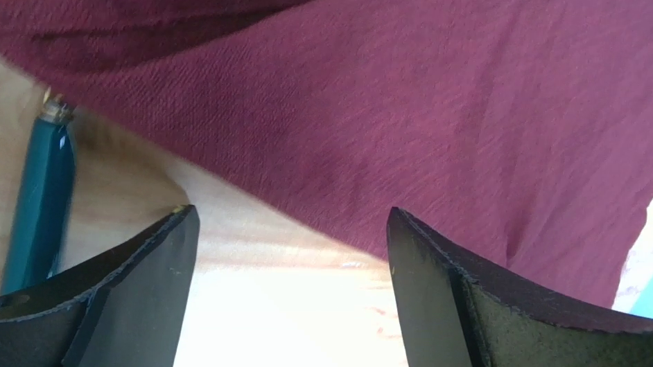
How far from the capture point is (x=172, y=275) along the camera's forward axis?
115 mm

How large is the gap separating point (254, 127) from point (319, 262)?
8.2 cm

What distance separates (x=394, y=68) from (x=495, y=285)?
110mm

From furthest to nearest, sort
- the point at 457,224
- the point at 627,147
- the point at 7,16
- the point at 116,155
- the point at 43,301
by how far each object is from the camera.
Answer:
the point at 627,147 → the point at 457,224 → the point at 116,155 → the point at 7,16 → the point at 43,301

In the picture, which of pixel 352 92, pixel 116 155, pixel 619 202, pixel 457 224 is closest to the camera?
pixel 116 155

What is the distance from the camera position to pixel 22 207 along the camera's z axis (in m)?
0.110

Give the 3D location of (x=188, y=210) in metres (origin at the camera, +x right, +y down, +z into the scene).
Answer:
(-0.042, 0.008, 0.135)

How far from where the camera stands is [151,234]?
0.364 feet

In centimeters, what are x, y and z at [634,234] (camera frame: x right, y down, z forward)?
(32.5, 5.3, 50.0)

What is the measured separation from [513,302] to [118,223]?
113 mm

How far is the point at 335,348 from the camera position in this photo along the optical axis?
0.245 m

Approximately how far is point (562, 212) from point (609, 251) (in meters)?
0.166

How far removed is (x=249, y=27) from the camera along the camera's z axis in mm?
133

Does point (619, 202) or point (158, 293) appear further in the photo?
point (619, 202)

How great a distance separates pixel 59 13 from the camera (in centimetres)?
10.0

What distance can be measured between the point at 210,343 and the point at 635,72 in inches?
12.70

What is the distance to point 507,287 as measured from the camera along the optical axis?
86 millimetres

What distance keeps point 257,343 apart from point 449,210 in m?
0.117

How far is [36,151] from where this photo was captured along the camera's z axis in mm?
108

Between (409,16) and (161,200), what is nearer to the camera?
(161,200)

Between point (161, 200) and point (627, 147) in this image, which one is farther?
point (627, 147)

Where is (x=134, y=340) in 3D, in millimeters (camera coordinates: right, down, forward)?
(-39, 32, 89)

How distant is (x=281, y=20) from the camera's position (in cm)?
13.7
